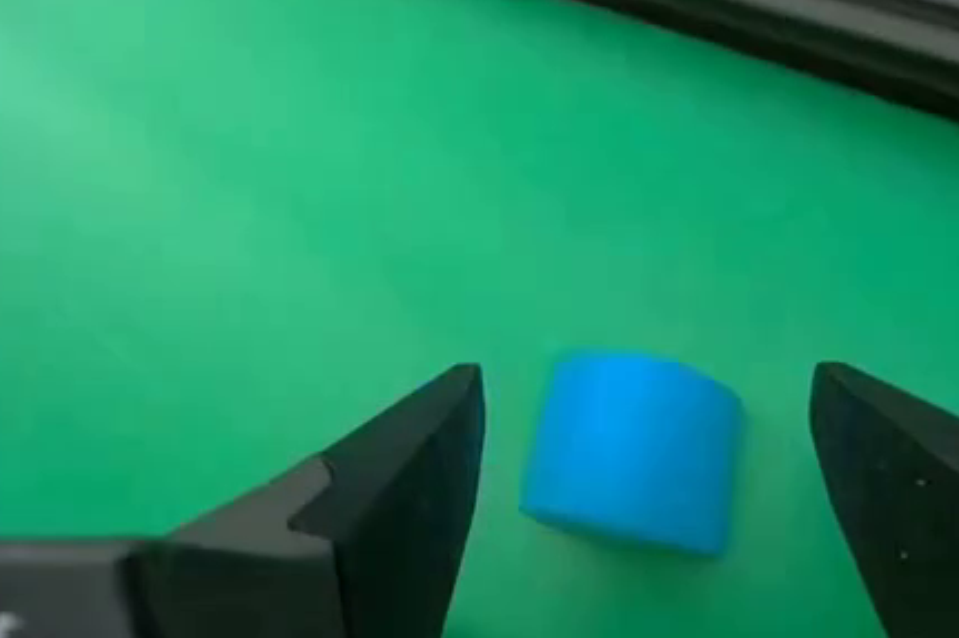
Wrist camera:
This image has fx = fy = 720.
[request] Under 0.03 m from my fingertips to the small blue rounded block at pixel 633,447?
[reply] Yes
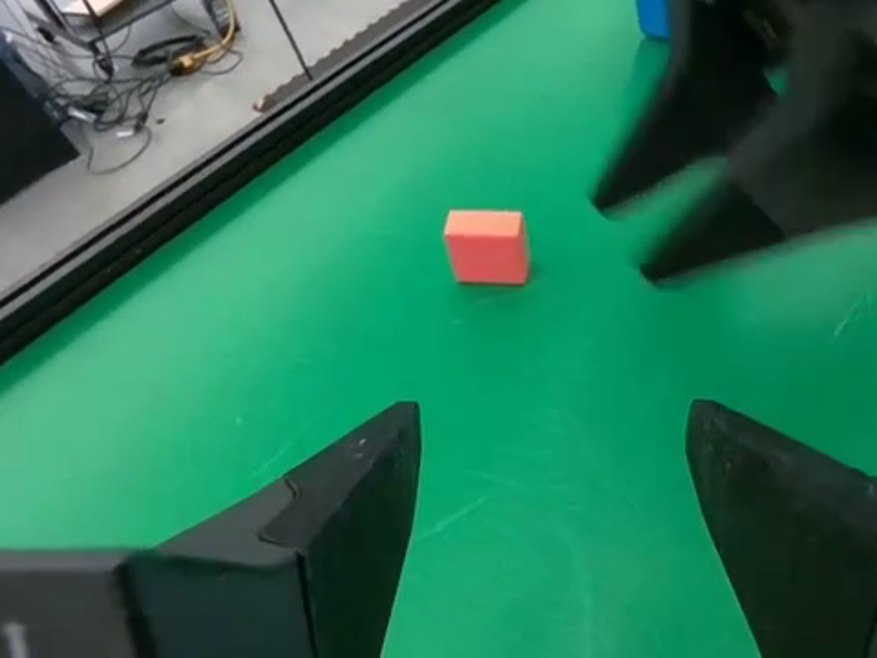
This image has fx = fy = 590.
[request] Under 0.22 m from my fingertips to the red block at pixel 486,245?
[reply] Yes
